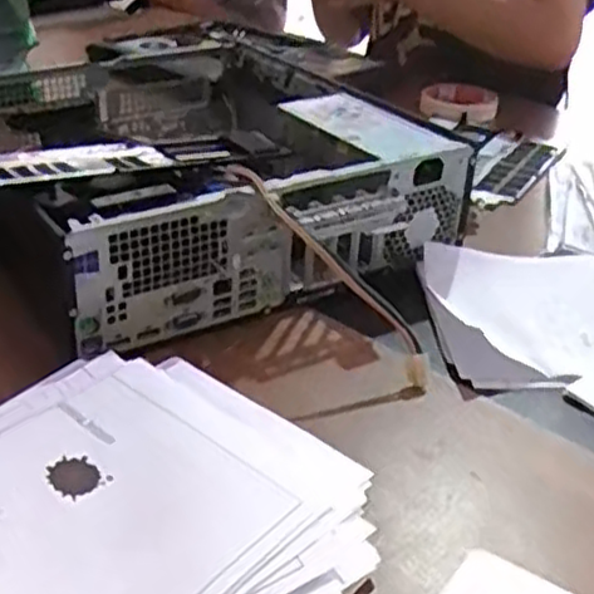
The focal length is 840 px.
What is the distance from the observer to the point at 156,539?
38.4cm

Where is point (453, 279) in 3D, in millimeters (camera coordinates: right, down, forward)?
(117, -13, 639)

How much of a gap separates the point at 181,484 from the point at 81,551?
5.9 cm

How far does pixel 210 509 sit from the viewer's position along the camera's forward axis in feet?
1.307

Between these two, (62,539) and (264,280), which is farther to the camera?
(264,280)

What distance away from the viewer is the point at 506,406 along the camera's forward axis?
0.531 meters

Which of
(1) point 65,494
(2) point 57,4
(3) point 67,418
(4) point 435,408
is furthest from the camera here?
(2) point 57,4

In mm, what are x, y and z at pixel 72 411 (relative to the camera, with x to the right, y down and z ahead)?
(-122, 62, 451)

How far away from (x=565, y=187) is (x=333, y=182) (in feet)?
1.037

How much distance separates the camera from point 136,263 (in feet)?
1.709

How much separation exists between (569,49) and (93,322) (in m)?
0.761

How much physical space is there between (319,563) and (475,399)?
18.6cm

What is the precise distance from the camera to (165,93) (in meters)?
0.879

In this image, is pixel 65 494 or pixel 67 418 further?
pixel 67 418

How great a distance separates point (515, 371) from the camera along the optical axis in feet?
1.810

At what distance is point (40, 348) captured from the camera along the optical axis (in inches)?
24.85

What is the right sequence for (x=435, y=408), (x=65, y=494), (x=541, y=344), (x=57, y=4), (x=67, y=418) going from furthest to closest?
(x=57, y=4) > (x=541, y=344) > (x=435, y=408) > (x=67, y=418) > (x=65, y=494)

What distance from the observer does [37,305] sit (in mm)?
650

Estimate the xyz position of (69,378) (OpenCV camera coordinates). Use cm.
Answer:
(-13.2, 4.7, 47.9)

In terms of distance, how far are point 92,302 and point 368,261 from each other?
222 mm

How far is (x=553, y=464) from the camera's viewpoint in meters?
0.492

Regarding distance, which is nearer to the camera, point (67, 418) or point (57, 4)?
point (67, 418)

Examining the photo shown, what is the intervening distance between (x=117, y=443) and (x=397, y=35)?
2.981 ft
